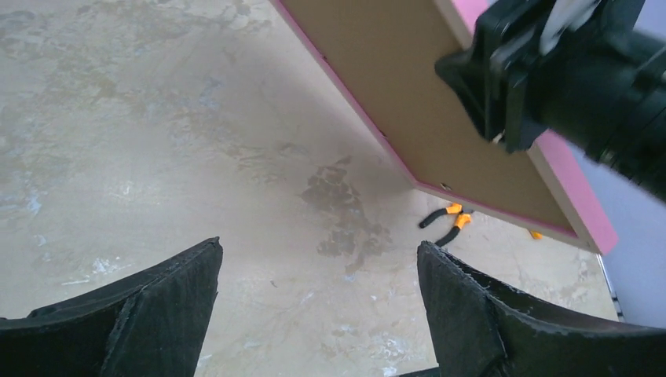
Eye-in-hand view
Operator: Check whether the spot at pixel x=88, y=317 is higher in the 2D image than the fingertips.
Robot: no
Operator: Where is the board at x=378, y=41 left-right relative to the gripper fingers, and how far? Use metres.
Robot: right 0.047 metres
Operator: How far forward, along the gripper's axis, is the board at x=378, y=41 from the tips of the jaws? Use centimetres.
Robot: 23.8 centimetres
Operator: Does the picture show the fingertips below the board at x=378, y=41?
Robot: yes
